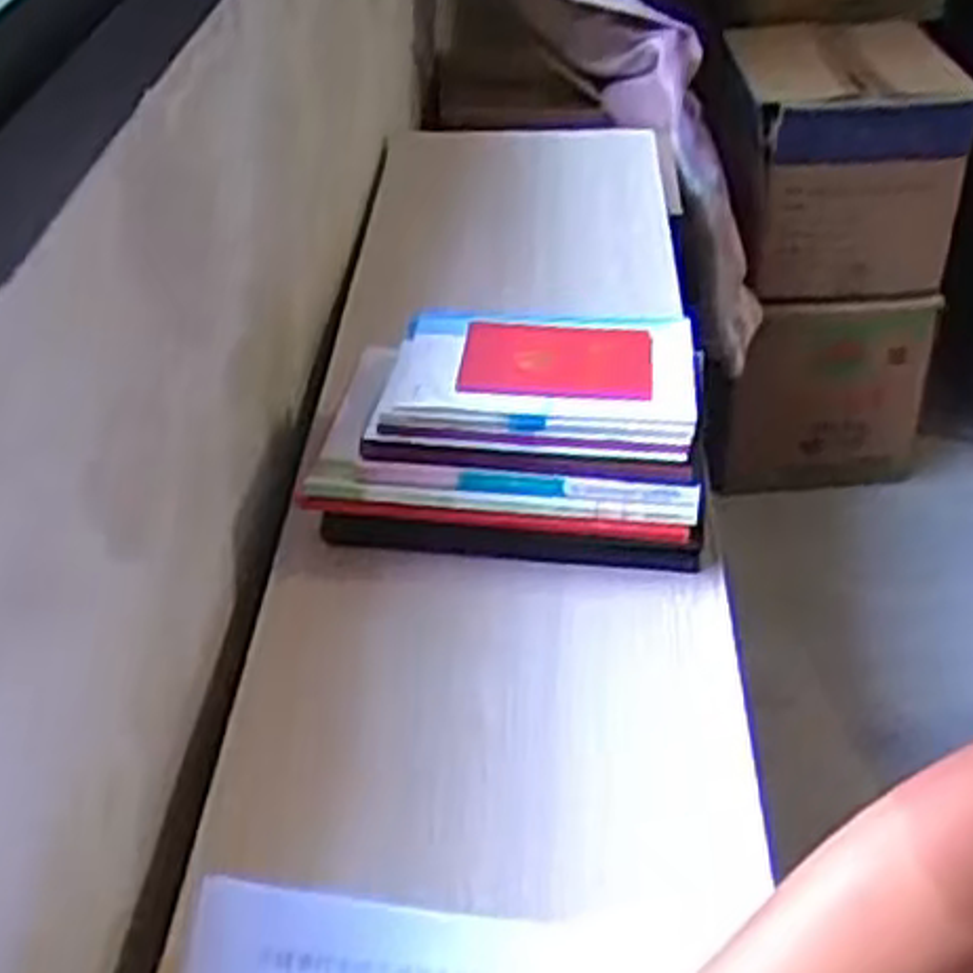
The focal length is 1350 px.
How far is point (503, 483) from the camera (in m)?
0.863
